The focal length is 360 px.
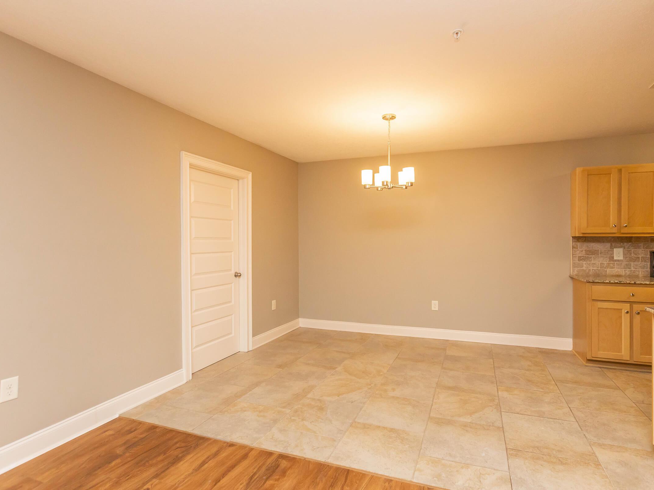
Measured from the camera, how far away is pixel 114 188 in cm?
282

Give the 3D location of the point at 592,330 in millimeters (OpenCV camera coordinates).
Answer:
(2706, 873, 3602)

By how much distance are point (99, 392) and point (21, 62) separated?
221 centimetres

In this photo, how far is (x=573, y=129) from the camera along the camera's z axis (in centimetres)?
380

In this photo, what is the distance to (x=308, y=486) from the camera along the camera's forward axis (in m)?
1.94

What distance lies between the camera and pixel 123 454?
7.52 feet

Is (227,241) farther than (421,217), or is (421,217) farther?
(421,217)

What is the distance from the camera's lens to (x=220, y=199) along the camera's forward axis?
4.01 meters

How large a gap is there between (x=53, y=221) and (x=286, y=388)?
2.15 m

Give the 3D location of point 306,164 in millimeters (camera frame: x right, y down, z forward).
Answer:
(-302, -1217, 5538)

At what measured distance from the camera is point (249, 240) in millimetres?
4336

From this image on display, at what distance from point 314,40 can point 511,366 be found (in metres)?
3.51

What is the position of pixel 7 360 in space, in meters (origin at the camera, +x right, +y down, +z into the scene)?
(-1.84, 0.67, 2.19)

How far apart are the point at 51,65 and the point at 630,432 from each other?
4492 mm

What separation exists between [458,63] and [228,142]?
99.0 inches

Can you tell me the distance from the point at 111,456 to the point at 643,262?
17.2ft

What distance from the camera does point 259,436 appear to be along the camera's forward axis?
2.44m

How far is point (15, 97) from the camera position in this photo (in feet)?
7.33

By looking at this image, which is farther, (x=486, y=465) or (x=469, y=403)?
(x=469, y=403)

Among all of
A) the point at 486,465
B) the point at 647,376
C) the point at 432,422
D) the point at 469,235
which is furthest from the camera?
the point at 469,235

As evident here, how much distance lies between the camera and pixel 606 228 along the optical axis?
3.79 meters

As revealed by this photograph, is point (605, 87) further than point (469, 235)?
No

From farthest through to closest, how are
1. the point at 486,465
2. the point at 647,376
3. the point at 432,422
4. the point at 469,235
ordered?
the point at 469,235, the point at 647,376, the point at 432,422, the point at 486,465
